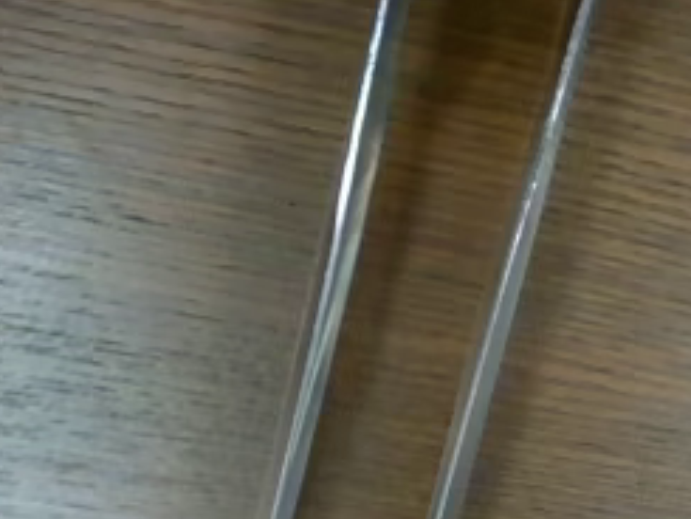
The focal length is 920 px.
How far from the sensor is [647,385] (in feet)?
0.459

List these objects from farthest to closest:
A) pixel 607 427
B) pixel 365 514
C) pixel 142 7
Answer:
1. pixel 365 514
2. pixel 607 427
3. pixel 142 7

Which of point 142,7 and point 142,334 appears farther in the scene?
point 142,334

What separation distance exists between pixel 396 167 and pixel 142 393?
6.3 centimetres

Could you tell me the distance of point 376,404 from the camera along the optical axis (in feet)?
0.498

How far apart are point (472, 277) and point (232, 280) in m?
0.037

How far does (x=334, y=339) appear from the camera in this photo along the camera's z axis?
0.146 m

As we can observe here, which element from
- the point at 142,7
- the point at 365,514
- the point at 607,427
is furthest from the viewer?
the point at 365,514

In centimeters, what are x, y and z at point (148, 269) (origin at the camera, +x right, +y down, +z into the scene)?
(-3.0, 0.2, 14.5)

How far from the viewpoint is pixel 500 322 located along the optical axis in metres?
0.138

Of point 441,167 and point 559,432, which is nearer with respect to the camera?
point 441,167

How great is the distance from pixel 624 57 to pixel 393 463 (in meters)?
0.081

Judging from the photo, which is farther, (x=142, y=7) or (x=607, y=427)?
(x=607, y=427)

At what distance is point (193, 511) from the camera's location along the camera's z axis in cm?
17.4

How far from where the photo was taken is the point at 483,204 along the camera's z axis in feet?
0.420

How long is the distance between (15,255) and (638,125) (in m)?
0.095

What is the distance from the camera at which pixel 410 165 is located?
0.127 meters

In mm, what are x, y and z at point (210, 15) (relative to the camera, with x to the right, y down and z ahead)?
(-17, -31, 121)

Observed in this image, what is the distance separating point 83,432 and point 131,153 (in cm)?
5.8

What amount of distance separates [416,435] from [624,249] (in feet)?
0.162

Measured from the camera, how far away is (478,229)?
0.428 ft

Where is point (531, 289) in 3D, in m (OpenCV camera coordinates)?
(0.028, 0.004, 0.134)

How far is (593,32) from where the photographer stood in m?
0.112
